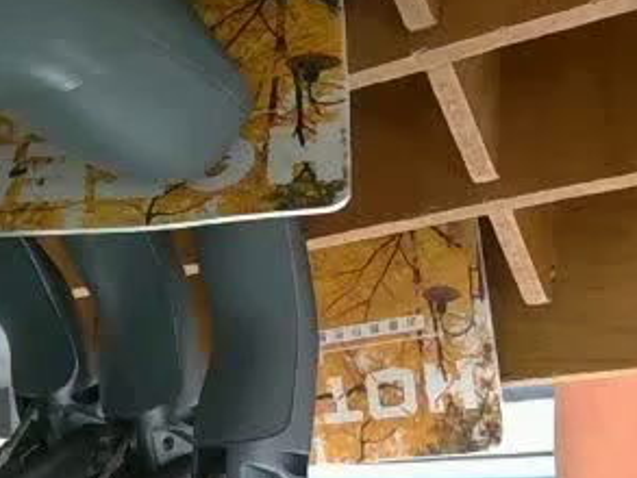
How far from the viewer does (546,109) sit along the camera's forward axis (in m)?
0.143

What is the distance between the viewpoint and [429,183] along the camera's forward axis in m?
0.146

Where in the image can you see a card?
[288, 48]

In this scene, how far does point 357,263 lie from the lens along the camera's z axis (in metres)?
0.167

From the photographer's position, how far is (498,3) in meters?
0.124

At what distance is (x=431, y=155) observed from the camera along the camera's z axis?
0.488 ft
